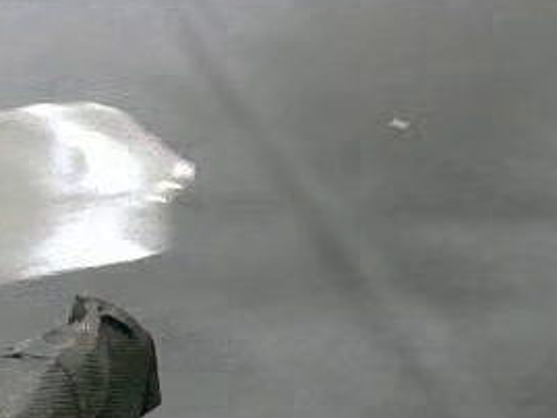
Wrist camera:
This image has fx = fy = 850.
<question>Please tell me the depth of the point at column 73, row 253 as seen from the camera. Give it in centimetres.</question>
<answer>18.9 cm</answer>
<question>I'd like the distance from the camera to the point at column 299, row 50. Give it in centimetres.</question>
<answer>25.8 cm</answer>
<question>i need the depth for the point at column 502, row 319
Give it in centimetres.</question>
<answer>17.8 cm</answer>
<question>Work out which of the point at column 429, row 354 and the point at column 23, row 416 is closer to the camera.</question>
<answer>the point at column 23, row 416</answer>
<question>The point at column 235, row 205 — depth (centimetres)?</question>
<answer>20.3 cm</answer>
<question>What's the depth of the point at column 440, row 30 in this frame (centimetres)?</question>
<answer>27.1 cm</answer>
